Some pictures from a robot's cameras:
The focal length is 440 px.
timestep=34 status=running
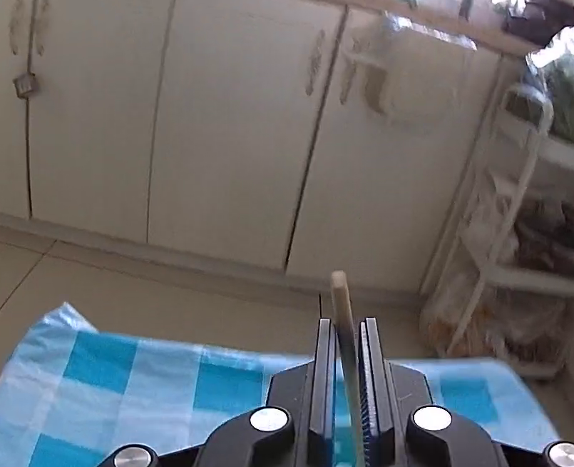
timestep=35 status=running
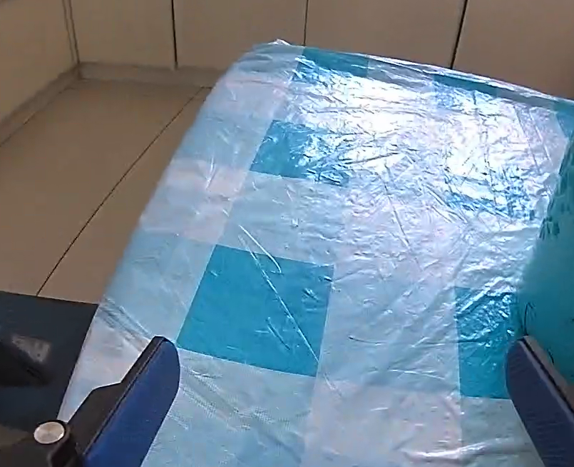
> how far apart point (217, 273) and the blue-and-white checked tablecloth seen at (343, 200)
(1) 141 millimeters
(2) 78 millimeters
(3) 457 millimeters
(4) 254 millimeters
(2) 78 millimeters
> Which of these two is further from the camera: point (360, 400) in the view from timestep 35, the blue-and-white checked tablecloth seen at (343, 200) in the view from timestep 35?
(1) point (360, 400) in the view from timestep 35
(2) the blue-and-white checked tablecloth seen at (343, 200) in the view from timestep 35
(2) the blue-and-white checked tablecloth seen at (343, 200) in the view from timestep 35
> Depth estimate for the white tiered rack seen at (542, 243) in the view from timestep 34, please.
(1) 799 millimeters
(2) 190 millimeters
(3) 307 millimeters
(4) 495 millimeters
(1) 799 millimeters
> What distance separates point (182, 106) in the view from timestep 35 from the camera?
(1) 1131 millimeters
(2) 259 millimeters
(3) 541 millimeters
(1) 1131 millimeters
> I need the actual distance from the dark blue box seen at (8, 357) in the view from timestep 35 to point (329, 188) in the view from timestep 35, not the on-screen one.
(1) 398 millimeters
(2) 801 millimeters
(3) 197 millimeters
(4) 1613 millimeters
(1) 398 millimeters
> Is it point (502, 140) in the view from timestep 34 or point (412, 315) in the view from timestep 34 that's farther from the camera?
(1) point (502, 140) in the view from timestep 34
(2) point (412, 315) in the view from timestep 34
(2) point (412, 315) in the view from timestep 34
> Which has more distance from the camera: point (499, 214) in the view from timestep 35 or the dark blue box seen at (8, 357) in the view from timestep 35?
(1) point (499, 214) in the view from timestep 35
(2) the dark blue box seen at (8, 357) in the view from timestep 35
(2) the dark blue box seen at (8, 357) in the view from timestep 35
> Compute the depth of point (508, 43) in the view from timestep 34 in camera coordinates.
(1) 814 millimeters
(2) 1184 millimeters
(1) 814 millimeters
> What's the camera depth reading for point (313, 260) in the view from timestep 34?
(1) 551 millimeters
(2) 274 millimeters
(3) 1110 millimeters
(3) 1110 millimeters
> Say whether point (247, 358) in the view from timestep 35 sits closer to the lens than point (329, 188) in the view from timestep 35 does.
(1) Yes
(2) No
(1) Yes
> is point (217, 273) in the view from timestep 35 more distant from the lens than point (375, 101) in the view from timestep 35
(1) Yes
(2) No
(2) No
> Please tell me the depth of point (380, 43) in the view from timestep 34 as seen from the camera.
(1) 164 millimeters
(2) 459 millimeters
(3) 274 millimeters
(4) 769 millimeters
(4) 769 millimeters
